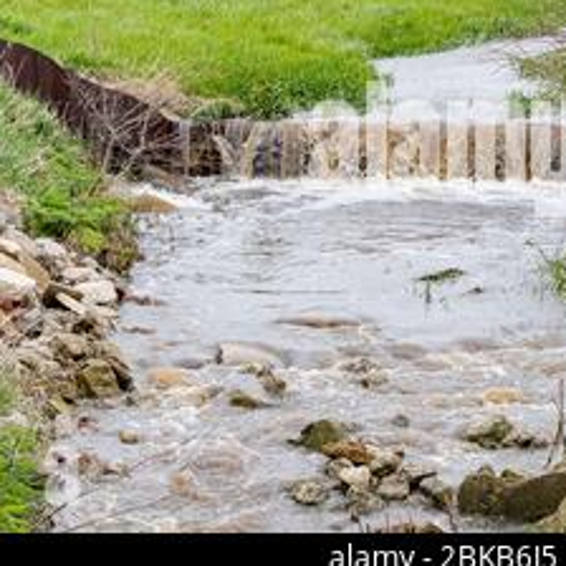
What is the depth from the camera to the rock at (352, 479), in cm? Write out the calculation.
Opposite edges: (337, 477), (372, 477)
Actual span across the view ≈ 14.8 cm
Span in the image = 372 - 337 = 35 px
Focal length ≈ 1510 px
Depth = focal length * actual span / span in the image = 1510 * 14.8 / 35 = 638.5 cm
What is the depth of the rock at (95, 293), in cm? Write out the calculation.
Opposite edges: (73, 290), (116, 287)
Actual span across the view ≈ 27.7 cm
Span in the image = sqrt((116 - 73)^2 + (290 - 287)^2) = 43 px
Depth = focal length * actual span / span in the image = 1510 * 27.7 / 43 = 972.7 cm
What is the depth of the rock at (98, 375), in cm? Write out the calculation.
Opposite edges: (74, 378), (117, 378)
Actual span across the view ≈ 22.0 cm
Span in the image = 117 - 74 = 43 px
Depth = focal length * actual span / span in the image = 1510 * 22.0 / 43 = 772.6 cm
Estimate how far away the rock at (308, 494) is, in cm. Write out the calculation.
Opposite edges: (289, 491), (331, 491)
Actual span across the view ≈ 17.4 cm
Span in the image = 331 - 289 = 42 px
Depth = focal length * actual span / span in the image = 1510 * 17.4 / 42 = 625.6 cm
